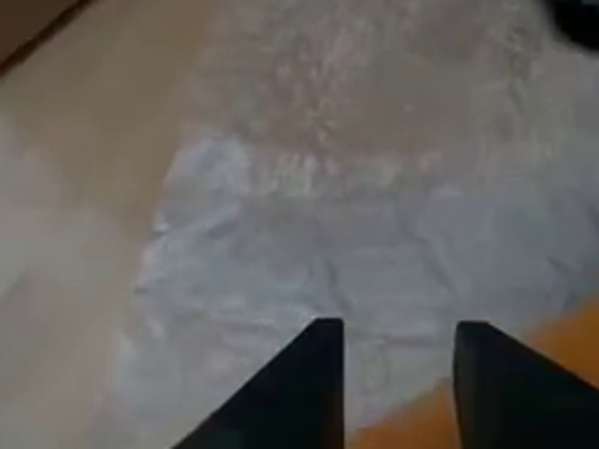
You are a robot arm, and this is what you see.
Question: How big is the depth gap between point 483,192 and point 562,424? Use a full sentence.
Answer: Taking point 562,424 as the reference, point 483,192 is farther away by 0.153 m.

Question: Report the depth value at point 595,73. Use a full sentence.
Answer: From where the picture was taken, point 595,73 is about 0.235 m away.

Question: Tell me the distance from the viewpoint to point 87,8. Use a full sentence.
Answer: From the lens, point 87,8 is about 0.347 m away.

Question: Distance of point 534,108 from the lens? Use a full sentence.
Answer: The range from the camera to point 534,108 is 0.236 m.

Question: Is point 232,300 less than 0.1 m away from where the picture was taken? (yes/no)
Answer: no

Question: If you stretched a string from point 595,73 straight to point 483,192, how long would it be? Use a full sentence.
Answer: The segment joining point 595,73 and point 483,192 has a length of 0.056 m.

